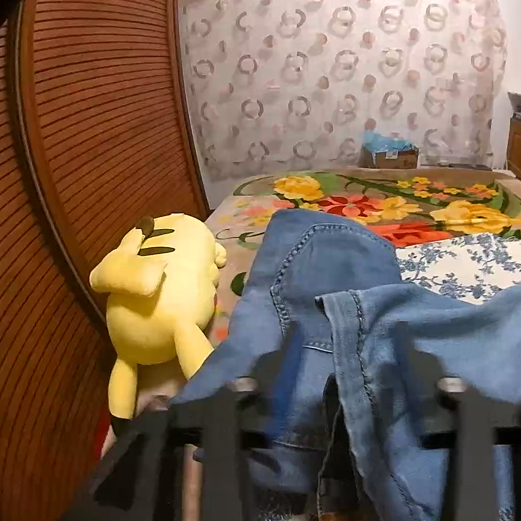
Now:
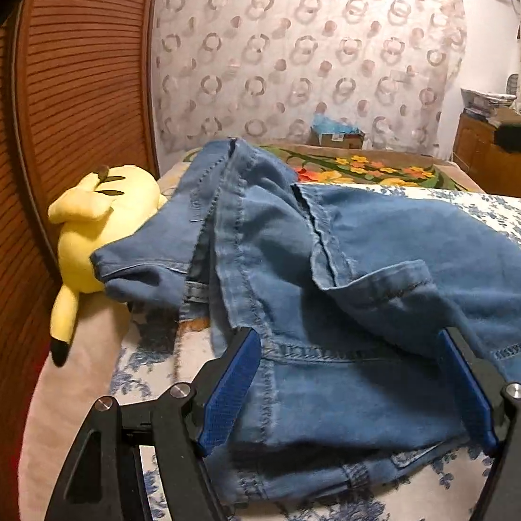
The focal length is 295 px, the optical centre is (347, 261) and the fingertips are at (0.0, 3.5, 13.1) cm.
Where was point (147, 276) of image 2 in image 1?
[266, 460]
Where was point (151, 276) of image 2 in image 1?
[271, 462]
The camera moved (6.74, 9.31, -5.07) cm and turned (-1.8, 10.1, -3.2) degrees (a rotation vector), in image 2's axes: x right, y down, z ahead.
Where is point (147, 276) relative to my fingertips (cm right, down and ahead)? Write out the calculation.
In image 1: (266, 460)
Lens distortion: too large to triangulate
Depth ≈ 17.9 cm
Right of the camera ≈ -14.7 cm
Down from the camera ≈ 1.1 cm
Offset = (right, down, depth) - fingertips = (-14.7, 1.1, 17.9) - (0.0, 3.5, 13.1) = (-14.7, -2.4, 4.8) cm
Between the fingers? no
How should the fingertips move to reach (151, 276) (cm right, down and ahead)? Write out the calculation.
In image 1: (271, 462)
Lens distortion: too large to triangulate
Depth ≈ 17.8 cm
Right of the camera ≈ -14.2 cm
Down from the camera ≈ 1.1 cm
Offset = (right, down, depth) - fingertips = (-14.2, 1.1, 17.8) - (0.0, 3.5, 13.1) = (-14.2, -2.4, 4.7) cm
Between the fingers? no
